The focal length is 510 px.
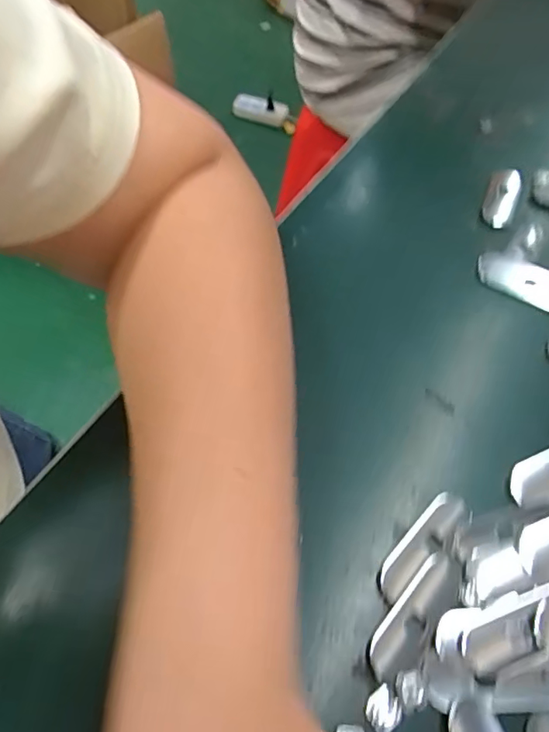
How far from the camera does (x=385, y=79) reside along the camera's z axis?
2.273 feet

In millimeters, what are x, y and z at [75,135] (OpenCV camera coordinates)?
(-64, -75, 164)

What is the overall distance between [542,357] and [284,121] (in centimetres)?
138.4

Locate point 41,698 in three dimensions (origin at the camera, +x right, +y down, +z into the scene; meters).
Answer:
(-0.092, 0.131, 0.201)

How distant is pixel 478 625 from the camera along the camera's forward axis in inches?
7.71

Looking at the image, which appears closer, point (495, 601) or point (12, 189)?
point (12, 189)

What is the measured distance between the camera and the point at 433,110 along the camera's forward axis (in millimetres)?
370

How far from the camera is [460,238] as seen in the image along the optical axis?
30.9cm

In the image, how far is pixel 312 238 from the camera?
311 millimetres

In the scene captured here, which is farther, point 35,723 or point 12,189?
point 35,723

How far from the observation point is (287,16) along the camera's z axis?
1666mm

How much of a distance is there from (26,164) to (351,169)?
0.237 m

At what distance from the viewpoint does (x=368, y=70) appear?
705 mm

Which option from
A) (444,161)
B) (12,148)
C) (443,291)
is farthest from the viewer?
(444,161)

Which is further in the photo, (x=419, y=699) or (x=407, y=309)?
(x=407, y=309)

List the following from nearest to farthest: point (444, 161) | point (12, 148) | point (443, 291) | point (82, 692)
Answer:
1. point (12, 148)
2. point (82, 692)
3. point (443, 291)
4. point (444, 161)

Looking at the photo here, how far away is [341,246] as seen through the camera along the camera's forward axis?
0.313m

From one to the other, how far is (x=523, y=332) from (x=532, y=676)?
0.167 metres

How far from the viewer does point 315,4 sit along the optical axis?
0.705 m

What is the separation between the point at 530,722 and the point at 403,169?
0.304m

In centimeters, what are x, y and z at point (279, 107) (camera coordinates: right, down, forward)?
(1.4, -74.1, 145.8)

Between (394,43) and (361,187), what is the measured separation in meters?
0.467

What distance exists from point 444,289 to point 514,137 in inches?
6.37
